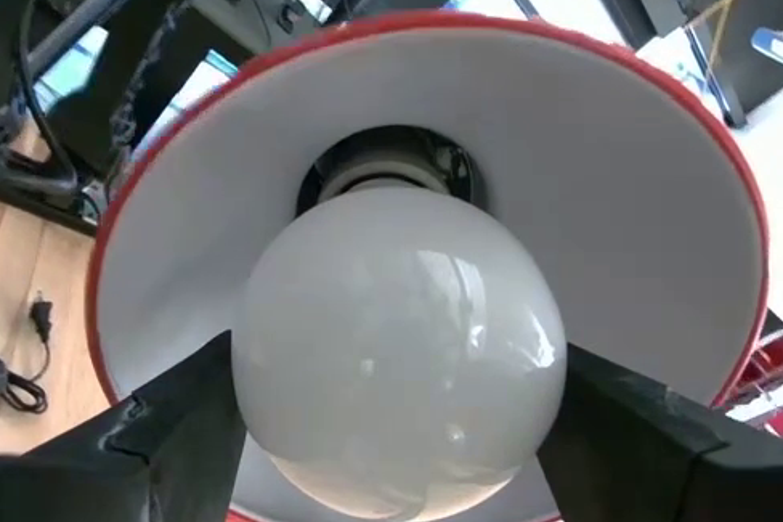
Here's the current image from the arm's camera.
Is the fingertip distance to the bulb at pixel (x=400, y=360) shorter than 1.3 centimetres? no
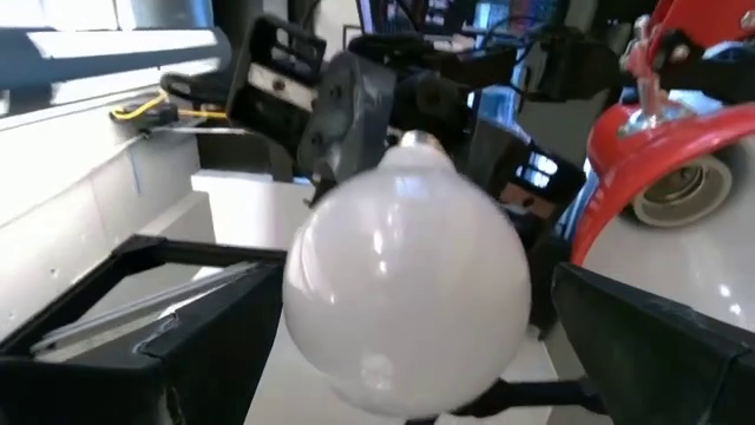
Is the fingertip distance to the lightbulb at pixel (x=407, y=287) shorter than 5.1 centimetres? yes
